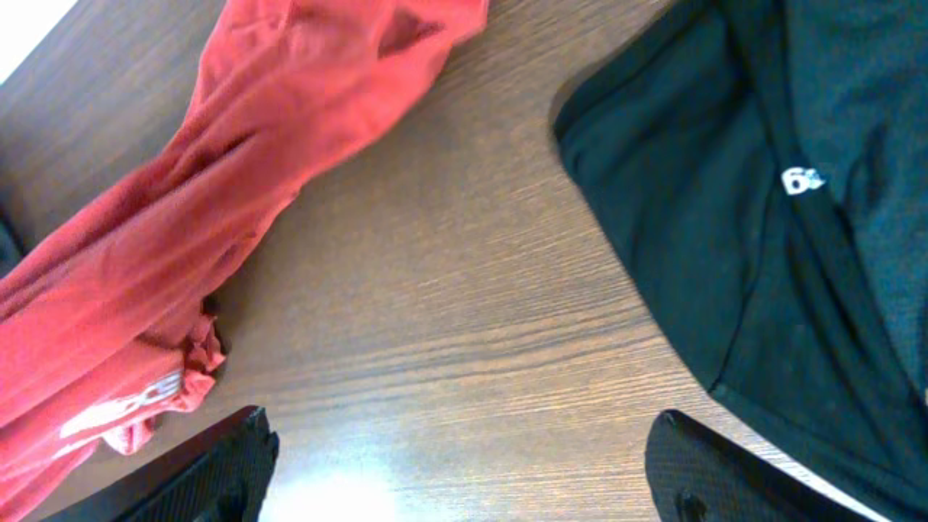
What's the image-vertical offset of the red cloth near (321,65) from the gripper's line in the wrist camera? Up by 6.1 cm
The red cloth near (321,65) is on the left or the right of the end effector? Left
How should the TCP move, along its own three axes, to reach the black garment near (685,157)? Right by 10.8 cm, up by 2.2 cm, forward by 15.7 cm
distance from camera to the red cloth near (321,65)? About 25.9 cm
